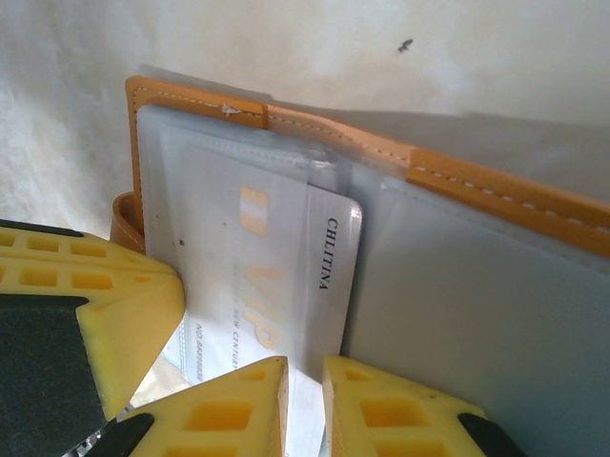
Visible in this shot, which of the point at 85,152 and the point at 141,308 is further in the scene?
the point at 85,152

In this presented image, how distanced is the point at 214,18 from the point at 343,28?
0.040m

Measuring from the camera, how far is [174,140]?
0.104 m

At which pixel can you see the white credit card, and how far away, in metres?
(276, 276), 0.092 metres

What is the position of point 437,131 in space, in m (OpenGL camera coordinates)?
(0.025, 0.019, -0.071)

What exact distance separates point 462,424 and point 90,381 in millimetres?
85

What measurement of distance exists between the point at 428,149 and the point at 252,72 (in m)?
0.049

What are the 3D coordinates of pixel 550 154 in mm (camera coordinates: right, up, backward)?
(40, 13, -61)

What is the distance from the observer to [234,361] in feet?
0.379

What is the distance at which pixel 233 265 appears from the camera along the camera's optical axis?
10.2cm

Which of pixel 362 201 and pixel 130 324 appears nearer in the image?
pixel 362 201

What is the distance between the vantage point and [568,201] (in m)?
0.056

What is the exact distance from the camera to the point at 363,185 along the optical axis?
73 mm

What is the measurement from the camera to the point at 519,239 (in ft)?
0.194

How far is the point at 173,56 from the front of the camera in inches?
4.34

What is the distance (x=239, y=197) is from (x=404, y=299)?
0.150 ft

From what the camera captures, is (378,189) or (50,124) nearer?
(378,189)

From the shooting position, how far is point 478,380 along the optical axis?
69 mm
